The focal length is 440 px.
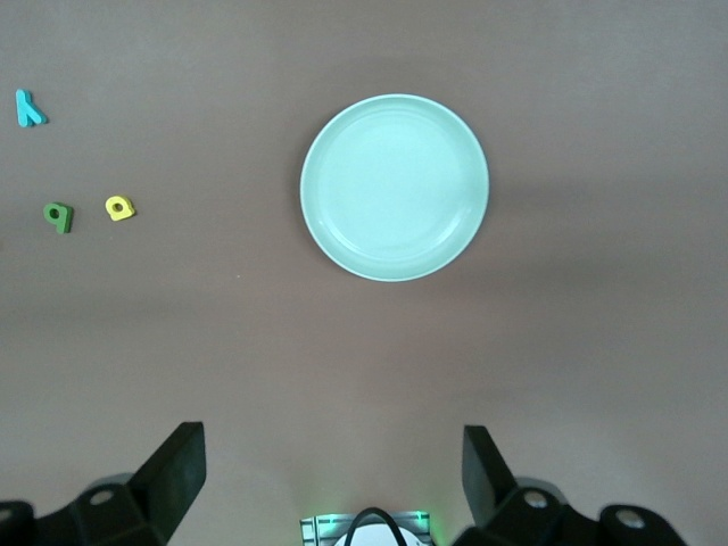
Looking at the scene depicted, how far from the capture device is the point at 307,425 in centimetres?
60.1

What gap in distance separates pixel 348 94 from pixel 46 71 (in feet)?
0.991

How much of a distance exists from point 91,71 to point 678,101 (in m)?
0.607

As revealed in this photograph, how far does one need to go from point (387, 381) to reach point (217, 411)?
0.757 ft

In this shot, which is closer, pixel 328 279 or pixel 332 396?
pixel 328 279

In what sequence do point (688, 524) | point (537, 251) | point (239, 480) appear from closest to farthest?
point (537, 251)
point (239, 480)
point (688, 524)

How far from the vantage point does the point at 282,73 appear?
442 mm

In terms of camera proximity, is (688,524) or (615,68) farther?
(688,524)

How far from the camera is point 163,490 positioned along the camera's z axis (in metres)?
0.119

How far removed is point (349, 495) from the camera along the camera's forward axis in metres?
0.650

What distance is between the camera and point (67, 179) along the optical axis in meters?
0.473

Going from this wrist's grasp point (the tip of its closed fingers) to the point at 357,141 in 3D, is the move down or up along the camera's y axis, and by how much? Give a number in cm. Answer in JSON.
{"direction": "up", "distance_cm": 20.0}

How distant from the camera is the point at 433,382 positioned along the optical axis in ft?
1.905

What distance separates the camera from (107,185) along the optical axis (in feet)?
1.565

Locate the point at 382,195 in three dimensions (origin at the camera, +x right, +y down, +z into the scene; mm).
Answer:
(17, -88, 485)

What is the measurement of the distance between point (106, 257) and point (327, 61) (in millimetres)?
332

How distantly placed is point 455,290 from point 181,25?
0.404 meters

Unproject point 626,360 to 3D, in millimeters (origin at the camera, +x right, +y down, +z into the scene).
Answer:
(343, 113, 577)

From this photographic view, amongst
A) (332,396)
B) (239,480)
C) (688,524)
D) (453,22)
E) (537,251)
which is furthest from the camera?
(688,524)

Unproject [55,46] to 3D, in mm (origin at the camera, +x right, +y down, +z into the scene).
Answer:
(-305, -224, 427)

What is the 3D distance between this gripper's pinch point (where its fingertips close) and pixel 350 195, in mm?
351

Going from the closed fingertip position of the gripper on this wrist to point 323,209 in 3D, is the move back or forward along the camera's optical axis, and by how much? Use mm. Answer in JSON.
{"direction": "forward", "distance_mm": 319}

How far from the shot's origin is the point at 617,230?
1.681ft

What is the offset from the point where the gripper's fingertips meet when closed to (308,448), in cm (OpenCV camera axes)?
(-7.1, 18.4, 45.2)

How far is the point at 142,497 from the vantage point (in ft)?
0.370

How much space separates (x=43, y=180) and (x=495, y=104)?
1.611ft

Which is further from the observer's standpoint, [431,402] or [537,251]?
[431,402]
